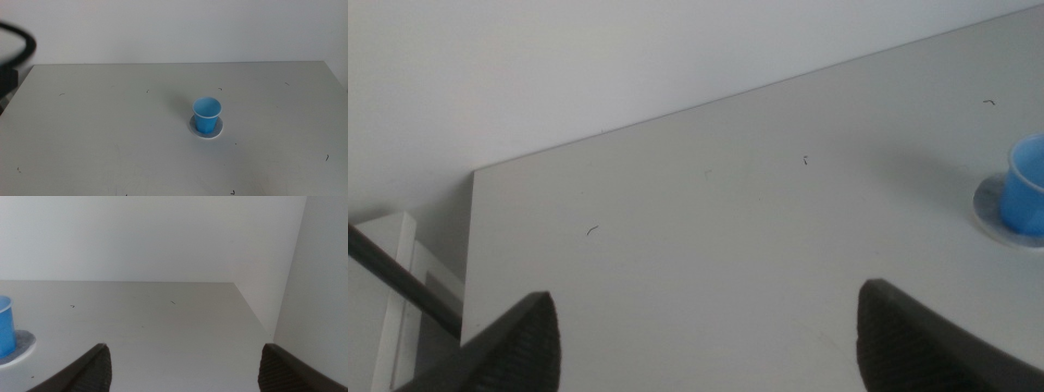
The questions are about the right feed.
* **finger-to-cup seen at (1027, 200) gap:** 41.4cm
